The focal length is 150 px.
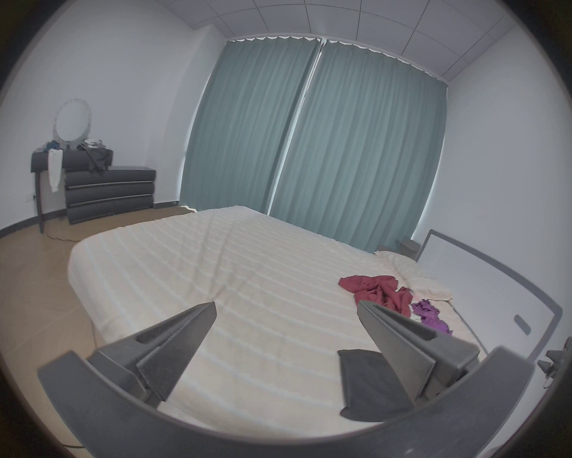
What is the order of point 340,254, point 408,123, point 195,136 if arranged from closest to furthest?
point 340,254
point 408,123
point 195,136

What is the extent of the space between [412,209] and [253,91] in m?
2.430

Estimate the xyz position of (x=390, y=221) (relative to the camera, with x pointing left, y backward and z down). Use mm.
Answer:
(-1224, -1587, -91)

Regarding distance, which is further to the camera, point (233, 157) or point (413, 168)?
point (233, 157)

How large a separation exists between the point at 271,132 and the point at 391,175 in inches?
57.81

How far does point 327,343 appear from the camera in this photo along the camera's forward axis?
0.390m

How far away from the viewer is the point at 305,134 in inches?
61.46

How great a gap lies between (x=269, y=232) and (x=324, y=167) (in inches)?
40.05

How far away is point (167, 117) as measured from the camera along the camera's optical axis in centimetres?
142.3

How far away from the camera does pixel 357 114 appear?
1.370 meters

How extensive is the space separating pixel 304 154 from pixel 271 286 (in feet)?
4.953

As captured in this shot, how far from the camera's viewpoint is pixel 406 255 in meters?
1.451

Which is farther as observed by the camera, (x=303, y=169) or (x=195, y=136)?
(x=195, y=136)

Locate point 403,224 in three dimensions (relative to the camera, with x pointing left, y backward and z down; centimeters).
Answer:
(-140.1, -155.6, -5.7)

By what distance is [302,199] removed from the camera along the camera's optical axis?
1762 millimetres

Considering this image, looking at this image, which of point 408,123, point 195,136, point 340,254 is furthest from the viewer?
point 195,136

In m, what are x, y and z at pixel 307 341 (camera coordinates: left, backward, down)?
(-0.063, -0.386, 0.327)

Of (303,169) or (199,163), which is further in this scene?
(199,163)

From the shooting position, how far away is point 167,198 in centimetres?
195.9

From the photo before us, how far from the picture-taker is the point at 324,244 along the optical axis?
1251mm

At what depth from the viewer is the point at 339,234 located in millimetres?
1760

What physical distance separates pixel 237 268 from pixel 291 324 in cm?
32.0

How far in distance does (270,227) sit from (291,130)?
1189 millimetres
